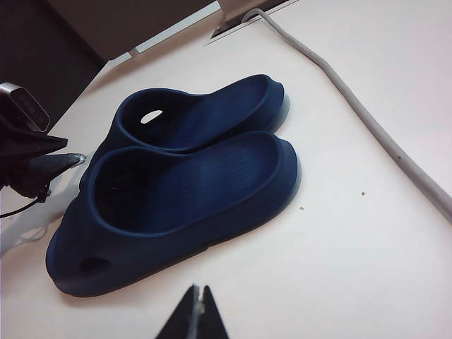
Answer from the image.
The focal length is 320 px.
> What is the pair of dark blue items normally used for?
They are worn on the feet as easy slip-on shoes.
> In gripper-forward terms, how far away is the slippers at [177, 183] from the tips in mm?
180 millimetres along the approach axis.
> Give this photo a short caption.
Dark blue clogs on a white surface
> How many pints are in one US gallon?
8 pints
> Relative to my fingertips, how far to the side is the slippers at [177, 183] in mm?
My estimate is 43 millimetres left.
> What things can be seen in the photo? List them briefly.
Two slippers, a cable, a white surface, gripper parts
